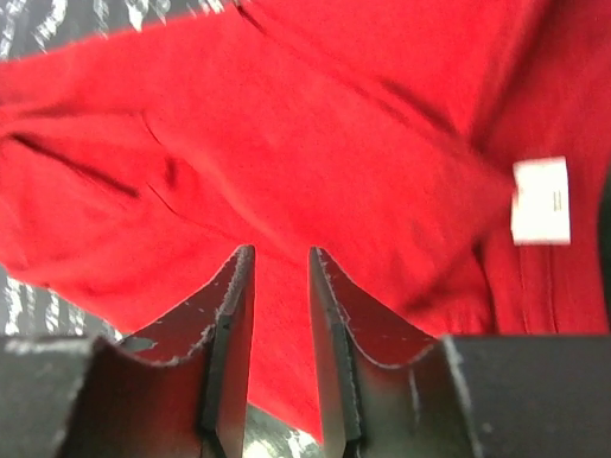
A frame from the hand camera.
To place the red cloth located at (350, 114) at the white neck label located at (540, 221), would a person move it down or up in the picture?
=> down
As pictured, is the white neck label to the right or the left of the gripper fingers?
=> right
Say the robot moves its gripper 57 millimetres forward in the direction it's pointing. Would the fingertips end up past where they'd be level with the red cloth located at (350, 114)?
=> Nope.
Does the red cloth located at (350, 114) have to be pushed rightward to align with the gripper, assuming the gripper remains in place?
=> Nope.
